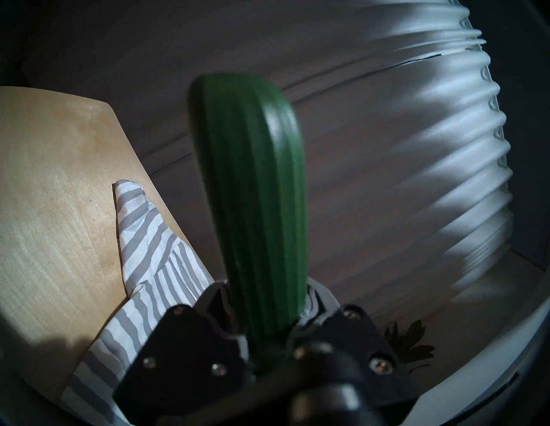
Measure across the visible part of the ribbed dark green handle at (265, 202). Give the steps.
Actual size ≈ 3.0 cm
Edge pixels: (212, 215), (305, 193)
Apparent size = √((305 − 212)² + (215 − 193)²) = 96 px
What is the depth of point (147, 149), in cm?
90.5
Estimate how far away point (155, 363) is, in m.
0.055
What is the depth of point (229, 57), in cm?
83.4
